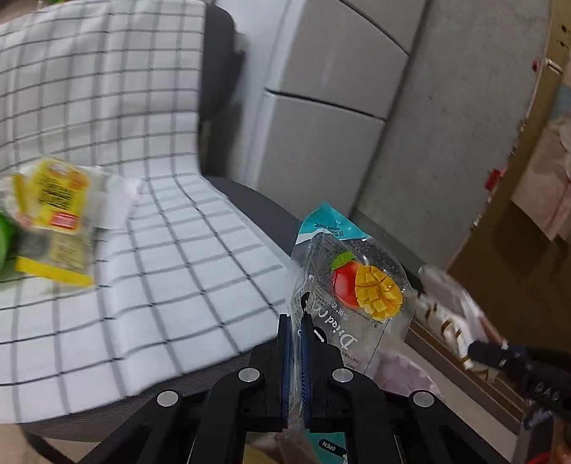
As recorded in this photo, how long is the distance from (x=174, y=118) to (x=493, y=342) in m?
0.515

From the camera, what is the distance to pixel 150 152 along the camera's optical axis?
15.18 inches

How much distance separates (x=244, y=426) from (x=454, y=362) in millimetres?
1029

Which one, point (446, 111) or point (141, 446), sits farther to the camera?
point (446, 111)

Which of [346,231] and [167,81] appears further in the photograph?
[167,81]

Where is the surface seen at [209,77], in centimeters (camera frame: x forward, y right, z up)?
(39.5, -13.4, 27.8)

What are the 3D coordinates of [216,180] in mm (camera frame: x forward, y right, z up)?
(428, -117, 88)

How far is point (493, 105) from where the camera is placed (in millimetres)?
578

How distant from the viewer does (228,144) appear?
2.055ft

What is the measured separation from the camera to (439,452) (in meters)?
0.036

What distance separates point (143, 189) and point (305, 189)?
450mm

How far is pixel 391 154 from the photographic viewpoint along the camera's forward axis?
2.951ft

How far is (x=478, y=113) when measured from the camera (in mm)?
625

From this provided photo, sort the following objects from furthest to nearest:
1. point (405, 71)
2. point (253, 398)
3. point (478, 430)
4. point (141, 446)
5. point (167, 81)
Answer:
point (405, 71)
point (478, 430)
point (167, 81)
point (253, 398)
point (141, 446)

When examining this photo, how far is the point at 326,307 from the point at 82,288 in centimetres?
20.9

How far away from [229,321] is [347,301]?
0.330 feet

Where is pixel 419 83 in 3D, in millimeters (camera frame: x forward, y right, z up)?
(739, 466, 548)

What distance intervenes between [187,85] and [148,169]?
0.158 metres

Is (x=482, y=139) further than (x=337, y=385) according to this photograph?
Yes

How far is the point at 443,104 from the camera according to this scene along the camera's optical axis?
70.4 cm

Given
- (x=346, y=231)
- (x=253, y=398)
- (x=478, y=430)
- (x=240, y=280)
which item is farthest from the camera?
(x=478, y=430)

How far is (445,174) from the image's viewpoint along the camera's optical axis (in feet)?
2.530

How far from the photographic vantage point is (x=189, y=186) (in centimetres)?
39.3
